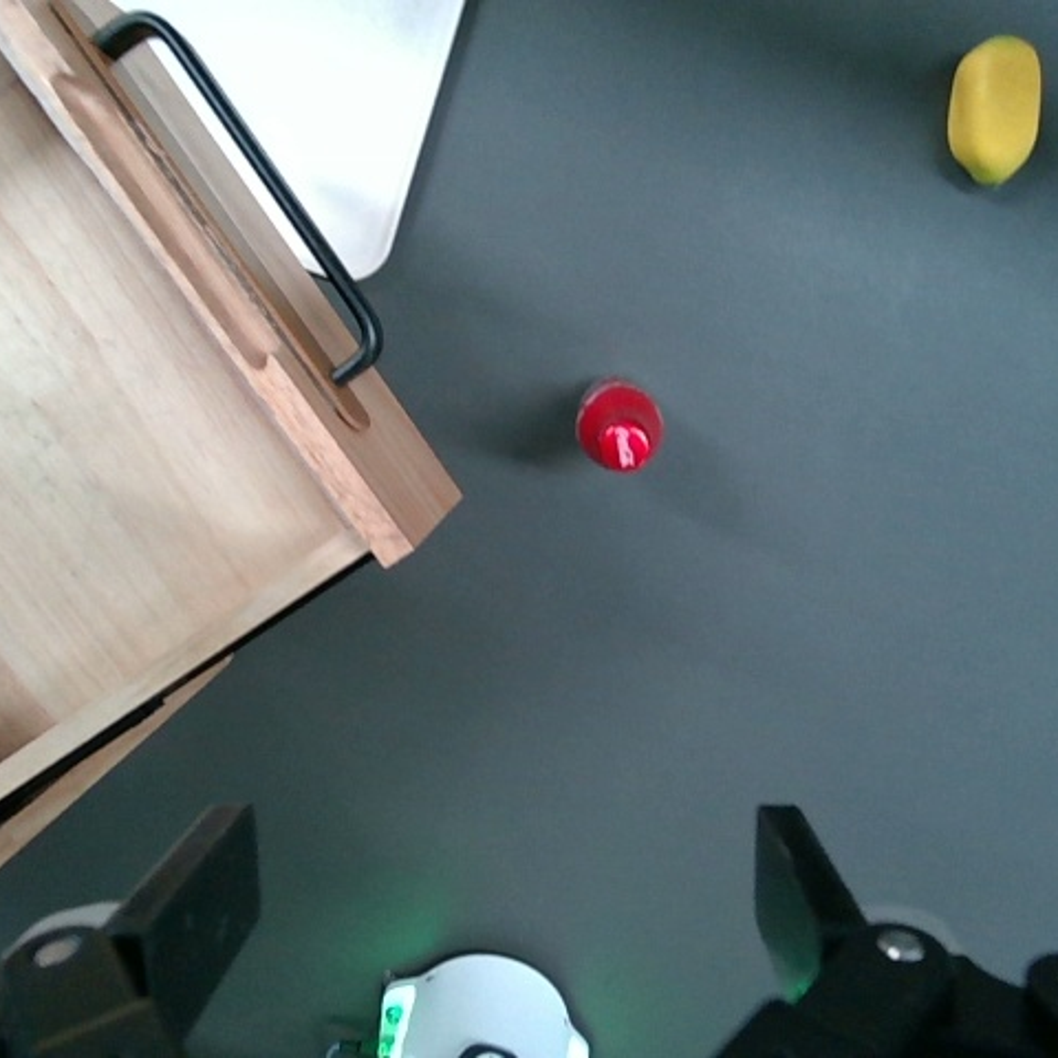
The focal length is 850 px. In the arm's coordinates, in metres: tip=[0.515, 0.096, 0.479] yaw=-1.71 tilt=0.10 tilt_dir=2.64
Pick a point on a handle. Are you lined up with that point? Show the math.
Handle: pixel (122, 34)
Spot straight below the gripper: (564, 451)
Offset right in the picture ~ -0.165 m
Offset up in the picture ~ 0.208 m
Picture right, in the arm's axes = (cos(yaw), sin(yaw)) = (cos(-1.71), sin(-1.71)) = (-0.139, -0.990)
Picture up, in the arm's axes = (-sin(yaw), cos(yaw)) = (0.990, -0.139)
Move = offset right * picture right + offset up * picture up = -0.165 * (-0.139, -0.990) + 0.208 * (0.990, -0.139) = (0.229, 0.134) m
Target = tip + move = (0.515, 0.096) + (0.229, 0.134) = (0.744, 0.230) m
Length of the move = sqrt(0.229**2 + 0.134**2) = 0.265 m
Lined up (within 0.02 m)? 0.265 >= 0.02, so no
